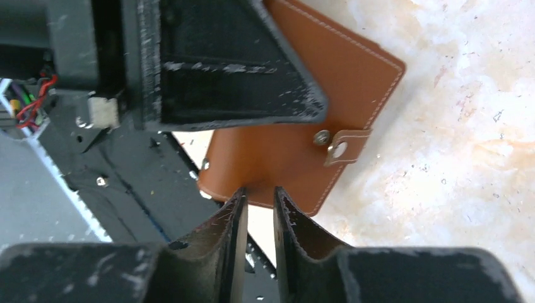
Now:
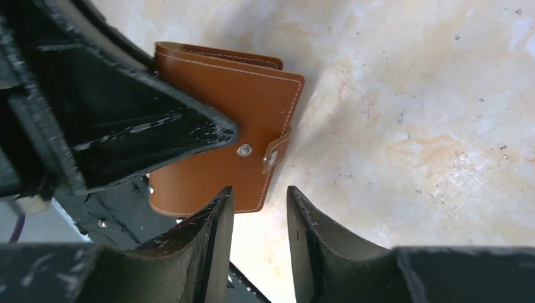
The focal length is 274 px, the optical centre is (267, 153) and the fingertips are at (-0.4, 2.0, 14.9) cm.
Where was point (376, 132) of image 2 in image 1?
[466, 127]
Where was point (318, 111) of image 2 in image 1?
[408, 94]
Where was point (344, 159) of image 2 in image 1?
[423, 149]
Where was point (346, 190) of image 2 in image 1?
[416, 184]
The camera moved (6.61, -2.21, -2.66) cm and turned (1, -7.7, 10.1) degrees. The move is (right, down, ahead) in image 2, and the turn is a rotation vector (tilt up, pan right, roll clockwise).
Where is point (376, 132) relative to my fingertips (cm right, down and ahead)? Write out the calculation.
Match in image 1: (466, 127)
Lens distortion: small
With the camera's turn undone = (466, 127) rotated by (-1, 7.7, -10.1) degrees = (519, 87)
Shift in x = 519 - 376 = 143 px
Pixels from centre = 519 - 267 = 252 px
Depth = (focal length * move right - pixels from centre * move ahead) / shift = (274 * 6.61 - 252 * (-2.66)) / 143 = (1811.14 - (-670.32)) / 143 = 2481.46 / 143 = 17.4 cm
Right of the camera = (x - centre x) * depth / focal length = (376 - 267) * 17.4 / 274 = 6.9 cm
Down from the camera = (y - centre y) * depth / focal length = (132 - 153) * 17.4 / 274 = -1.3 cm
Offset = (right, down, depth) - fingertips = (6.9, -1.3, 17.4) - (-0.4, 2.0, 14.9) = (7.3, -3.3, 2.5) cm
If I closed now, would that point be between the fingertips? no
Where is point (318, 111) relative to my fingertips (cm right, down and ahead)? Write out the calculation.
Match in image 1: (408, 94)
Lens distortion: small
With the camera's turn undone = (408, 94) rotated by (-1, 7.7, -10.1) degrees = (444, 65)
Shift in x = 444 - 318 = 126 px
Pixels from centre = 444 - 267 = 177 px
Depth = (focal length * move right - pixels from centre * move ahead) / shift = (274 * 6.61 - 177 * (-2.66)) / 126 = (1811.14 - (-470.82)) / 126 = 2281.96 / 126 = 18.1 cm
Right of the camera = (x - centre x) * depth / focal length = (318 - 267) * 18.1 / 274 = 3.4 cm
Down from the camera = (y - centre y) * depth / focal length = (111 - 153) * 18.1 / 274 = -2.8 cm
Offset = (right, down, depth) - fingertips = (3.4, -2.8, 18.1) - (-0.4, 2.0, 14.9) = (3.8, -4.8, 3.2) cm
If I closed now, would that point be between the fingertips? no
